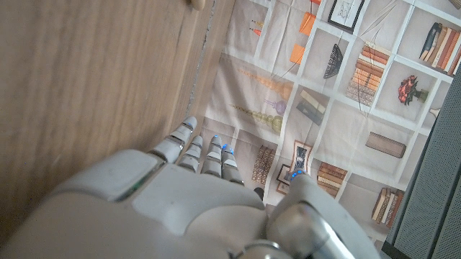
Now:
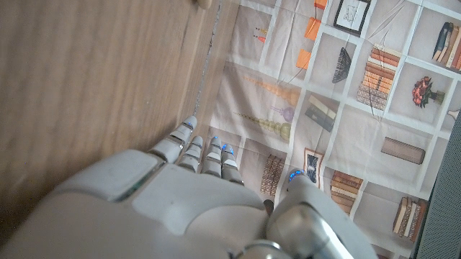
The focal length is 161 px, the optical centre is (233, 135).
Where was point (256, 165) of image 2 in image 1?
[248, 155]
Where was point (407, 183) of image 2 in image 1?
[387, 175]
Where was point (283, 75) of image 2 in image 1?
[277, 69]
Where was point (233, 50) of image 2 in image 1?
[228, 41]
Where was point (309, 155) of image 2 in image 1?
[299, 147]
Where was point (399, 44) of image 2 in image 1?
[389, 43]
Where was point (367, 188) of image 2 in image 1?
[351, 179]
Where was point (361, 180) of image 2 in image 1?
[345, 172]
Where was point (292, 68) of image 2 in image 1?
[286, 63]
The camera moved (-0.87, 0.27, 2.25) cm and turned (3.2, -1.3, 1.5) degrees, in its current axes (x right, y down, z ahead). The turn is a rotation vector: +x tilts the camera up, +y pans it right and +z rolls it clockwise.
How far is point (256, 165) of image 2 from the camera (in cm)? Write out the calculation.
Same point in image 1: (248, 155)
Lens distortion: small
Without the rotation = (248, 155) rotated by (-3.2, 1.3, -1.5) degrees = (252, 164)
Shift in x = 252 − 256 = -4 px, too small to triangulate
Depth by eye ≈ 55.8 cm
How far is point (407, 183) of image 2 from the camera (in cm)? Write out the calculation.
Same point in image 1: (387, 175)
Lens distortion: small
Without the rotation = (387, 175) rotated by (-3.2, 1.3, -1.5) degrees = (398, 181)
Shift in x = 398 − 407 = -9 px, too small to triangulate
Depth by eye ≈ 56.8 cm
